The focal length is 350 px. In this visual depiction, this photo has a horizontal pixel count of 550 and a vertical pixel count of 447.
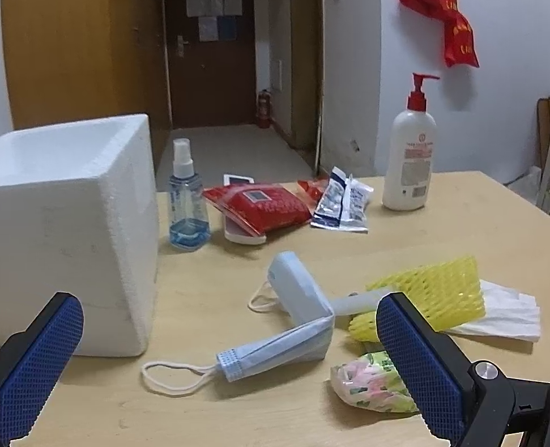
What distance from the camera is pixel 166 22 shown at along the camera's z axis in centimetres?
335.0

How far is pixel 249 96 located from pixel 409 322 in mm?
4176

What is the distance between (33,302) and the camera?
0.214m

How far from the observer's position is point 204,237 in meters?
0.416

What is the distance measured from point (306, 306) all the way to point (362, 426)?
106mm

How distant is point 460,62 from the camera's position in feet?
4.858

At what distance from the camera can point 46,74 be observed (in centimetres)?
128.2

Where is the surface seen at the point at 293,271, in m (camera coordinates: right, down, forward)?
(0.016, 0.041, 0.293)

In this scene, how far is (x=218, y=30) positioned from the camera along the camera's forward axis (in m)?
3.521

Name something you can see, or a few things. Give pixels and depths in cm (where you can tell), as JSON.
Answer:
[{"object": "white foam box", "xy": [45, 229], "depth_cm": 18.9}, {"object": "white pump bottle", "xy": [410, 161], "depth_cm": 46.2}, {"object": "red packet", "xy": [260, 207], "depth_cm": 38.8}, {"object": "yellow foam net", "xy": [439, 292]}, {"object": "blue spray bottle", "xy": [187, 209], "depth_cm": 38.9}, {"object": "blue-white sachet", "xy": [342, 204], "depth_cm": 48.1}]

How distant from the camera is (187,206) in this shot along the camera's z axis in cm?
38.7

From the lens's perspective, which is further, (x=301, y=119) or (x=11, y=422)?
(x=301, y=119)

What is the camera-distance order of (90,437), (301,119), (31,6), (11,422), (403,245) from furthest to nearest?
1. (301,119)
2. (31,6)
3. (403,245)
4. (90,437)
5. (11,422)

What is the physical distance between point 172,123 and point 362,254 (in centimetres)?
396.6

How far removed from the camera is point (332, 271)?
1.239ft

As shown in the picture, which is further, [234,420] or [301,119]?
[301,119]

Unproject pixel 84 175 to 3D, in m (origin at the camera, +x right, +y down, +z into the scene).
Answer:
(-0.111, -0.027, 0.180)

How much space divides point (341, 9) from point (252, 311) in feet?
6.702
